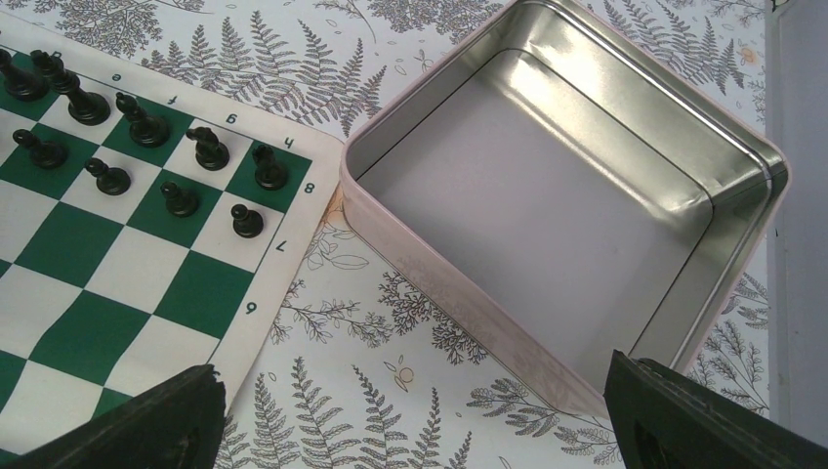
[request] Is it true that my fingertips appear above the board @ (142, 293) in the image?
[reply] no
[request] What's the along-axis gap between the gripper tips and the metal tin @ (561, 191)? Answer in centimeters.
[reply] 18.4 centimeters
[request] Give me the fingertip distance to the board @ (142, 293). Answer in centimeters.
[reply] 18.3 centimeters
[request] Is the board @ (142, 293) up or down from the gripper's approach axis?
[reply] down
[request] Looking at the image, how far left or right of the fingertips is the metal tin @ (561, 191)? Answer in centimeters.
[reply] 8.6 centimeters to the right
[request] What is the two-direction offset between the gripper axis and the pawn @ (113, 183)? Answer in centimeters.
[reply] 16.7 centimeters to the left, 0.3 centimeters up
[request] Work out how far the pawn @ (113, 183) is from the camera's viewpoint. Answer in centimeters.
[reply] 22.2 centimeters
